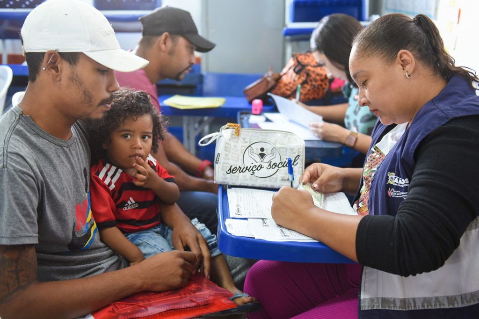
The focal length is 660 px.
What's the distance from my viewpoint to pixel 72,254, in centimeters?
136.4
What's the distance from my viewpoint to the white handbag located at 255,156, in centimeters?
155.8
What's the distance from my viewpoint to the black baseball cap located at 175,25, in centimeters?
232.3
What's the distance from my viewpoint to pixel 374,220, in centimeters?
123.1
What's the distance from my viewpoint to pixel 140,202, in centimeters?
159.7
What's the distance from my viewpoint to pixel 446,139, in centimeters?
119.8
